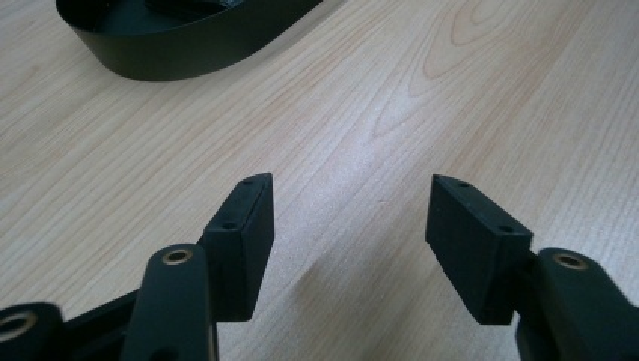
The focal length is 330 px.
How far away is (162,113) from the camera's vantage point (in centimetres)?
17.9

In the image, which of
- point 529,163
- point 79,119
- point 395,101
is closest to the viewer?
point 529,163

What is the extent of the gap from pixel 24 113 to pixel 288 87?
0.530 ft

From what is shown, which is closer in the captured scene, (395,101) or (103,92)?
(395,101)

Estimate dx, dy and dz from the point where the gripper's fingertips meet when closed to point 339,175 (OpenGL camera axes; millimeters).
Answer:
(-1, 10, -30)

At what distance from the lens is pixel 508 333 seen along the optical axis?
0.105 metres

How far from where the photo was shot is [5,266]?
0.465ft

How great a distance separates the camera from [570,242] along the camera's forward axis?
4.58 inches

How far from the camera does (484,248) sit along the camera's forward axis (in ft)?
0.233

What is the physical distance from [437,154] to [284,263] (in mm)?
80

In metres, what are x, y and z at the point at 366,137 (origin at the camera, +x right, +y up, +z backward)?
(0.022, 0.020, -0.152)

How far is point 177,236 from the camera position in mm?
138

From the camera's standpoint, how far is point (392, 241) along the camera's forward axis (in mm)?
125

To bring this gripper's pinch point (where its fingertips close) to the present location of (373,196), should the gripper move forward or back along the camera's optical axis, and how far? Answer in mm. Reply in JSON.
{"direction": "forward", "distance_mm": 23}

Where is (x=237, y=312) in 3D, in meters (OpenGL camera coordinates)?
(-0.019, -0.030, -0.075)

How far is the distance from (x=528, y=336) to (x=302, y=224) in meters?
0.086

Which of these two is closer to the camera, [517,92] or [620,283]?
[620,283]

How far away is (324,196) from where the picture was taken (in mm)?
139

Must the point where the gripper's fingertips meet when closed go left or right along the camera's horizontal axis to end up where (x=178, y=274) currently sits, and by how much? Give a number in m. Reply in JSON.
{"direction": "left", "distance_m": 0.036}

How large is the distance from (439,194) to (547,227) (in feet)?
0.199

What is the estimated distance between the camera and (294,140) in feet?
0.515

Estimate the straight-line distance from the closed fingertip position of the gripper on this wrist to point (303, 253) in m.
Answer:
0.030

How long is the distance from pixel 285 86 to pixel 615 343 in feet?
0.532

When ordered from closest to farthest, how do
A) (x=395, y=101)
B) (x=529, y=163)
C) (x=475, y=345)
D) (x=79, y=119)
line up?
(x=475, y=345) < (x=529, y=163) < (x=395, y=101) < (x=79, y=119)

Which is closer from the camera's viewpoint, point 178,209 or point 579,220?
point 579,220

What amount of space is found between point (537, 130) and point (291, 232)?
115 millimetres

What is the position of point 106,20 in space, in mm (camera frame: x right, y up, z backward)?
(-154, 116, -234)
